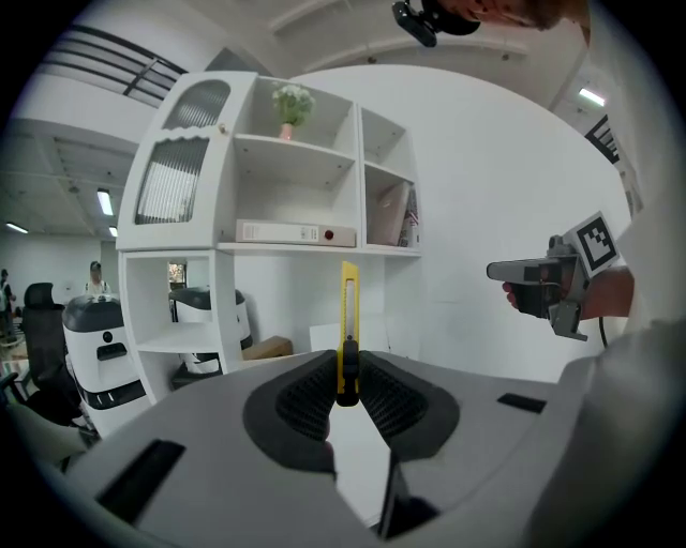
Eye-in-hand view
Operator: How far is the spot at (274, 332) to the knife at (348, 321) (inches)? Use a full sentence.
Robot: The real-world distance between the spot at (274, 332) and the knife at (348, 321) is approximately 54 inches.
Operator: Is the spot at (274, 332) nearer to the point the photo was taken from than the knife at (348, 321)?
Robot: No.
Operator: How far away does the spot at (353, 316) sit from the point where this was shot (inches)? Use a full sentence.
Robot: As far as I can tell, the spot at (353, 316) is 4 inches from the camera.
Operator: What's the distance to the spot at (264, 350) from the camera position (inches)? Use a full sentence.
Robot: The spot at (264, 350) appears at a camera distance of 37 inches.
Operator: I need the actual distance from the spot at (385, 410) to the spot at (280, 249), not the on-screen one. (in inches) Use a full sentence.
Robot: In the real scene, the spot at (385, 410) and the spot at (280, 249) are separated by 16 inches, point to point.
